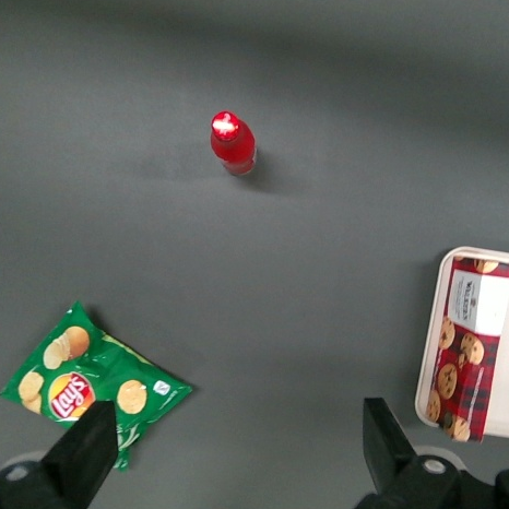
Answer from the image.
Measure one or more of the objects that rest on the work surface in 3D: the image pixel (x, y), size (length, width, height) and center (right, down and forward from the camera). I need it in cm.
red bottle: [232, 139]; [4.4, 4.2, 18.9]; [-2.1, -12.3, 51.3] cm

